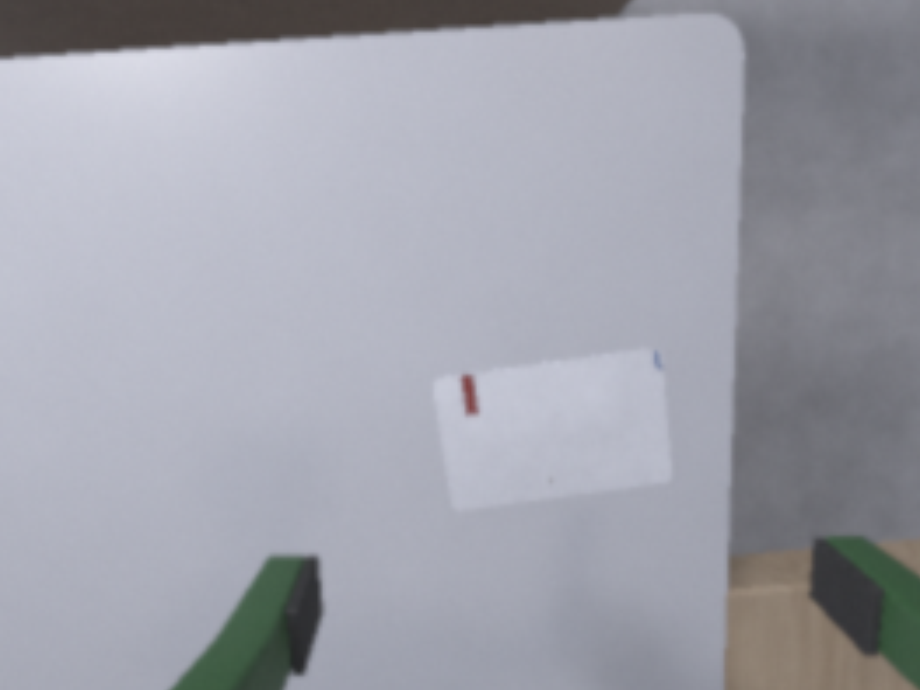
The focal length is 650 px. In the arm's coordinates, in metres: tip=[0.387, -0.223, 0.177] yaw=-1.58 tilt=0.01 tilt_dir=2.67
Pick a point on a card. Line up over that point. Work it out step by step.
Card: pixel (554, 429)
Where the gripper would land: (510, 403)
Gap right in the picture ≈ 0.016 m
Gap up in the picture ≈ -0.010 m
Picture right, in the arm's axes = (cos(yaw), sin(yaw)) = (cos(-1.58), sin(-1.58)) = (-0.009, -1.000)
Picture up, in the arm's axes = (-sin(yaw), cos(yaw)) = (1.000, -0.009)
Move = gap right · picture right + gap up · picture up = 0.016 · (-0.009, -1.000) + (-0.010) · (1.000, -0.009) = (-0.010, -0.016) m
Goal = tip + move = (0.387, -0.223) + (-0.010, -0.016) = (0.377, -0.239) m
Distance to move = √((-0.010)² + (-0.016)²) = 0.019 m
Lined up to begin with (within 0.02 m)? 0.019 < 0.02, so yes
